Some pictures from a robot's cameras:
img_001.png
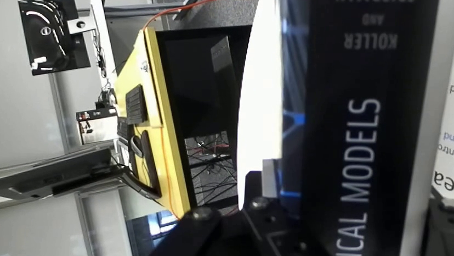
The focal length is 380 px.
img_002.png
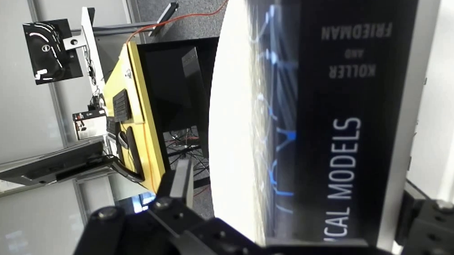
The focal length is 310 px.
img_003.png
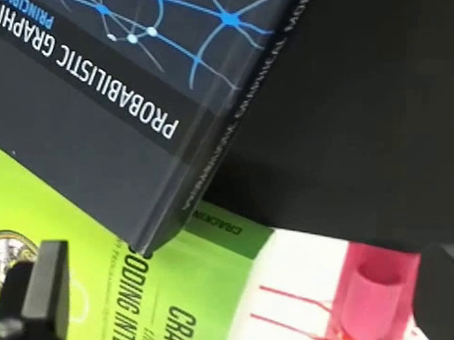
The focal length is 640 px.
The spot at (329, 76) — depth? around 365mm
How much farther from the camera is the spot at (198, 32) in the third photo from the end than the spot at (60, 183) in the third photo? 877mm
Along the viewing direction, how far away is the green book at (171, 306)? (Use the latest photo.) around 399mm
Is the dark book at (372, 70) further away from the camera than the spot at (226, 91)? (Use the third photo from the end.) no
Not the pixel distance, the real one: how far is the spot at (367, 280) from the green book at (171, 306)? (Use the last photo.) around 116mm
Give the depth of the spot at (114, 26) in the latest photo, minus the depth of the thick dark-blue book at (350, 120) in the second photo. 200mm
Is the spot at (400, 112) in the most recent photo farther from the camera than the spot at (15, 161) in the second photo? no
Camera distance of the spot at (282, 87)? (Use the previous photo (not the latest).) around 102mm
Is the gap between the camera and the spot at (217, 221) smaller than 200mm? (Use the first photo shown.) yes
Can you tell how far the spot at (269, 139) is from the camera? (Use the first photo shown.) around 516mm
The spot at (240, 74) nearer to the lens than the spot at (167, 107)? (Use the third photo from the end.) no
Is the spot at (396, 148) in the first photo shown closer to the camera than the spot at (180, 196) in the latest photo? yes
